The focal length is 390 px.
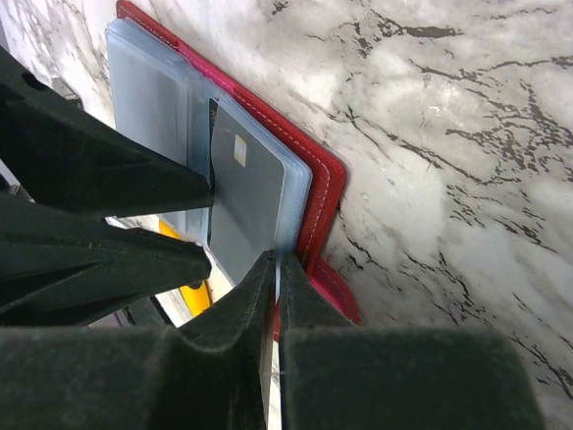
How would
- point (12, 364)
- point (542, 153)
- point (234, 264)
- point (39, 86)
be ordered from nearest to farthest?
point (12, 364)
point (542, 153)
point (39, 86)
point (234, 264)

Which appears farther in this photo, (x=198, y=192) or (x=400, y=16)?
(x=198, y=192)

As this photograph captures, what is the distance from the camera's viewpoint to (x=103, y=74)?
0.840 ft

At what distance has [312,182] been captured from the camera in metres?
0.127

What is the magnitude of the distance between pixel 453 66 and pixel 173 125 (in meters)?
0.128

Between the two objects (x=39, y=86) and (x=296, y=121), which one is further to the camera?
(x=39, y=86)

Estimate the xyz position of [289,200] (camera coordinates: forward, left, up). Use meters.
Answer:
(0.131, -0.001, 0.005)

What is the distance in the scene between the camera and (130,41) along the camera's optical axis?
0.174 m

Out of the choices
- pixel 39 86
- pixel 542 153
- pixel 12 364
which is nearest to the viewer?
pixel 12 364

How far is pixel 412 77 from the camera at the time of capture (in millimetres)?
92

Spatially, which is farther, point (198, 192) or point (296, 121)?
point (198, 192)

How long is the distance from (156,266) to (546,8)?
130mm

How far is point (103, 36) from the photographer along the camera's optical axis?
234 mm

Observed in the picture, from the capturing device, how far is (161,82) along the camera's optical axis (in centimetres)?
16.9

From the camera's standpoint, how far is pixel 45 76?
388 millimetres

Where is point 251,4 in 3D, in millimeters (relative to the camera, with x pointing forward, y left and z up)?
(126, 12, 70)

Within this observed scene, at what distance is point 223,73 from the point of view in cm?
14.9

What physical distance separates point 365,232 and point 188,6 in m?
0.114

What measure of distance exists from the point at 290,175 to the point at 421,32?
56 mm

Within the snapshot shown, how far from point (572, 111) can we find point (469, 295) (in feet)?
0.171

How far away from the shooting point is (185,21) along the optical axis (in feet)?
0.522

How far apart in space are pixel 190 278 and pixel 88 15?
0.645 feet

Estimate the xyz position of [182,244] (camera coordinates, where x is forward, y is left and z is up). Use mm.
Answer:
(145, 39, -11)
